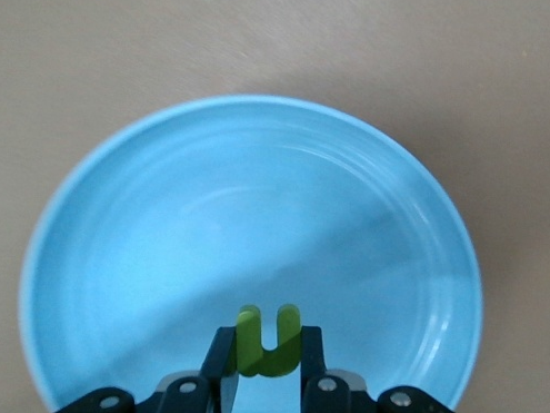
Q1. Estimate the camera's range to point 166,190. (in cm) Return JSON.
A1. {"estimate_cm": 19.2}

Q2. Estimate the camera's range to point 427,228. (in cm) Return JSON.
A2. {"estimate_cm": 18.7}

Q3. Estimate the camera's range to point 400,15. (in cm) Return JSON.
A3. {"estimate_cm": 18.2}

Q4. Estimate the camera's range to point 319,109. (in cm) Return JSON.
A4. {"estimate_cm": 16.8}

Q5. Estimate the camera's range to point 451,107. (in cm) Return JSON.
A5. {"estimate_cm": 19.0}

Q6. Estimate the camera's range to point 42,64. (in cm) Return JSON.
A6. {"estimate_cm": 18.9}

Q7. What depth does the camera see point 456,298 at? (in cm) Return JSON.
A7. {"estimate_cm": 19.0}

